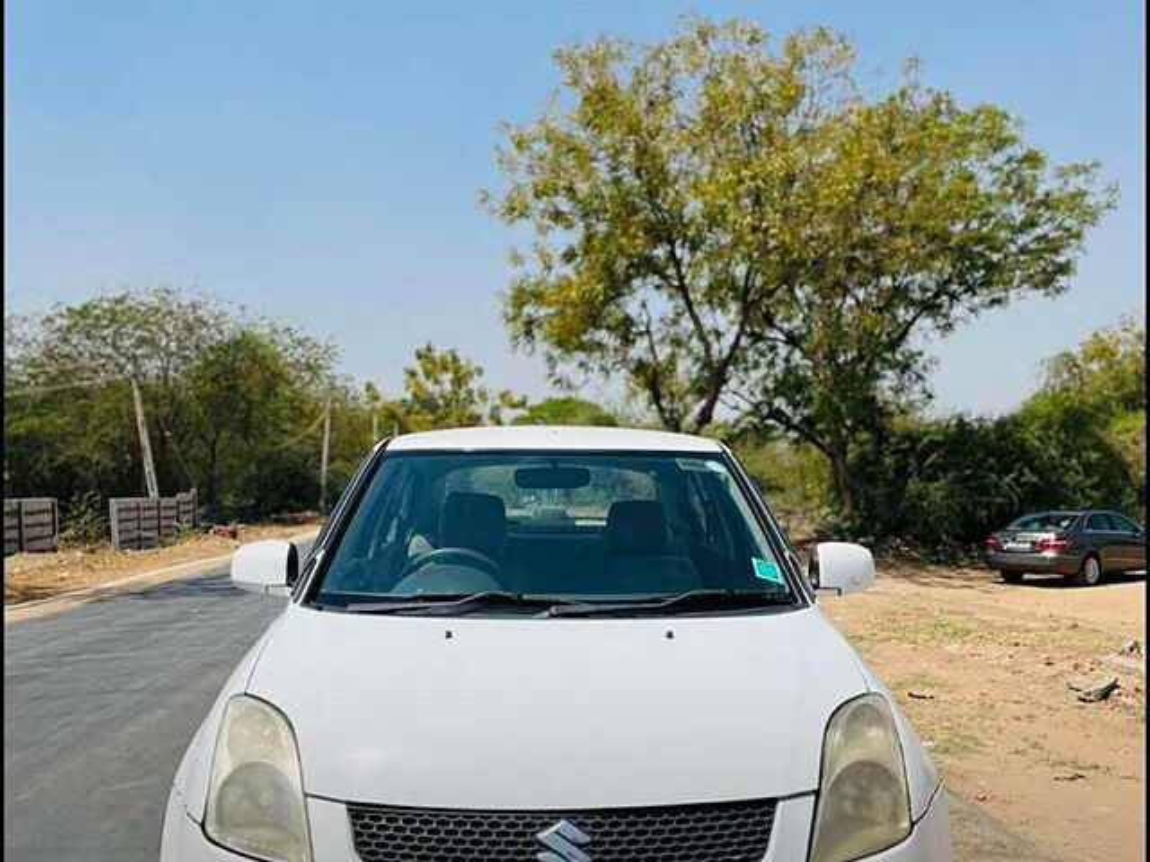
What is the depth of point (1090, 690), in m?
9.016
